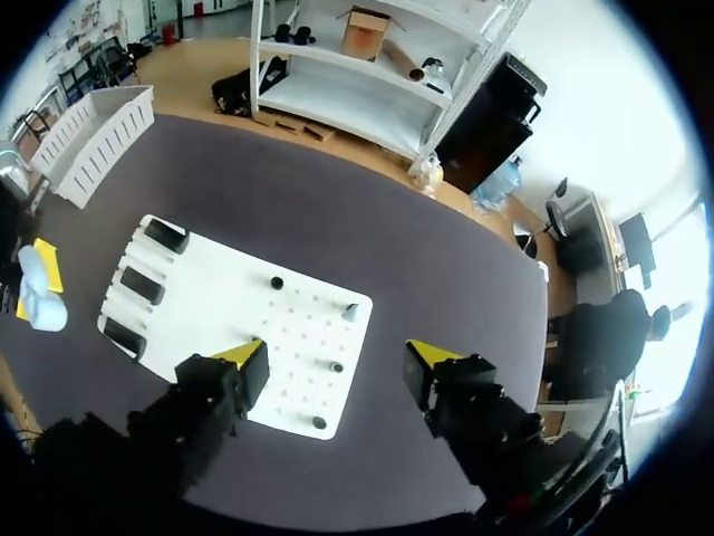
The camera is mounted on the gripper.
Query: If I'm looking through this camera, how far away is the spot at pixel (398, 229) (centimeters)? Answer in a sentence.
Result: From the lens, the spot at pixel (398, 229) is about 29.7 cm away.
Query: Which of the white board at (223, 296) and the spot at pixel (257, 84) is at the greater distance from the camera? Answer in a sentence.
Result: As for the white board at (223, 296) and the spot at pixel (257, 84), the farther away is the spot at pixel (257, 84).
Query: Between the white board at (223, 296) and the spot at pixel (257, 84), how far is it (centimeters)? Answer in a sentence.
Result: The Euclidean distance from the spot at pixel (257, 84) to the white board at (223, 296) measures 145.4 cm.
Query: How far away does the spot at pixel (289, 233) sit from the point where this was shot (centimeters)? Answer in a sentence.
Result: The distance from the camera to the spot at pixel (289, 233) is 25.9 cm.
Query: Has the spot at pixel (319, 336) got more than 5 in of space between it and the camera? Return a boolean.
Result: true
